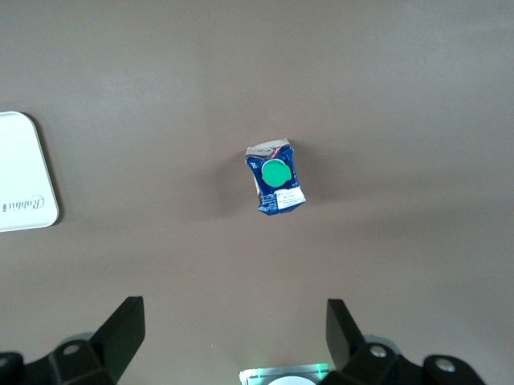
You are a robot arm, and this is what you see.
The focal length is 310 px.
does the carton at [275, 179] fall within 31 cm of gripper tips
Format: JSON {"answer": true}
